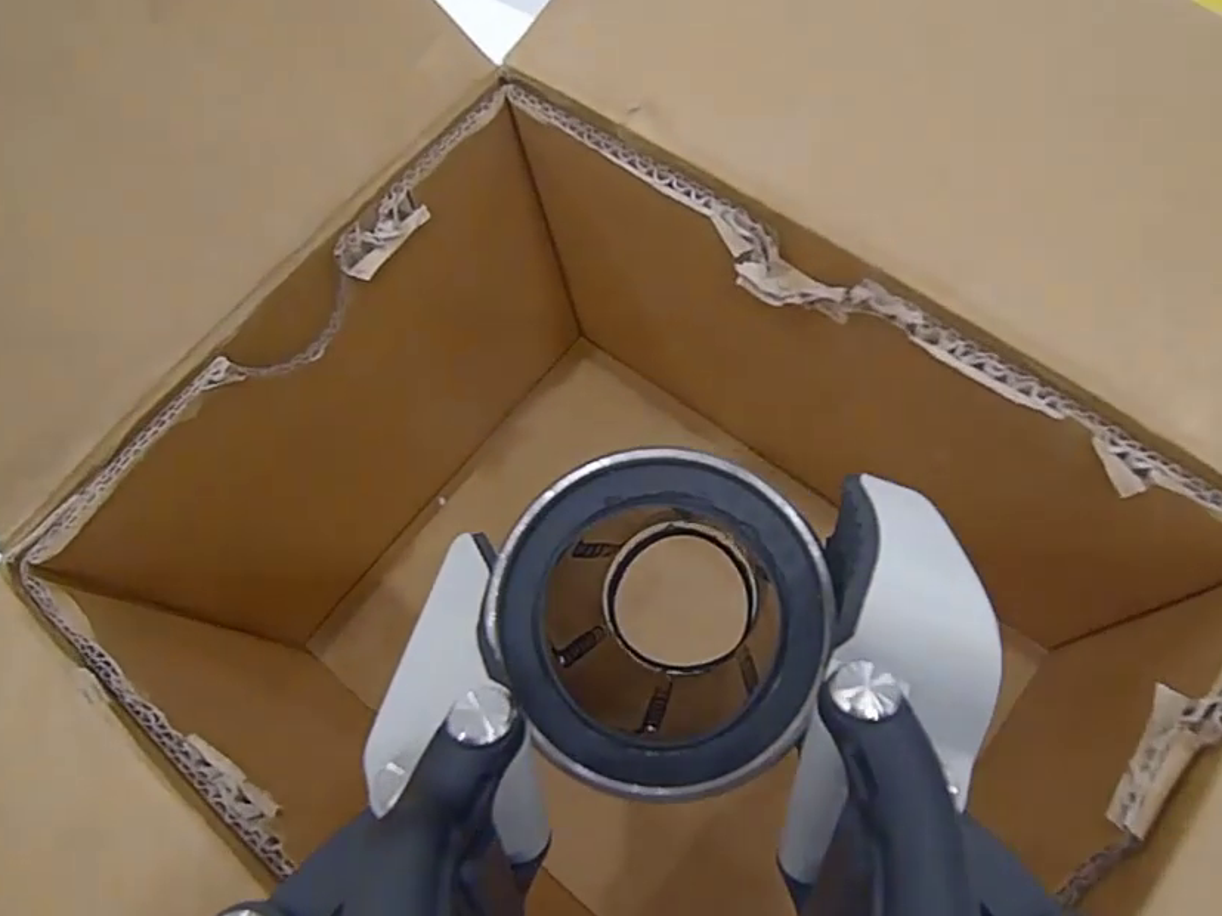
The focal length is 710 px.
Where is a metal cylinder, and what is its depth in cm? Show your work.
Pixel: (516, 628)
Opposite edges: (572, 473), (757, 772)
Span in pixels = √((757 - 572)² + (772 - 473)²) = 352 px
Real span ≈ 4.8 cm
Distance = focal length × real span / span in pixels = 710 × 4.8 / 352 = 9.7 cm
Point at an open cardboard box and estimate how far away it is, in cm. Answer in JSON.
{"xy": [953, 483], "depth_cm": 26.4}
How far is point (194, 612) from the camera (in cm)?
27.4
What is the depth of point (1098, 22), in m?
0.206
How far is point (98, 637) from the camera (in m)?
0.199
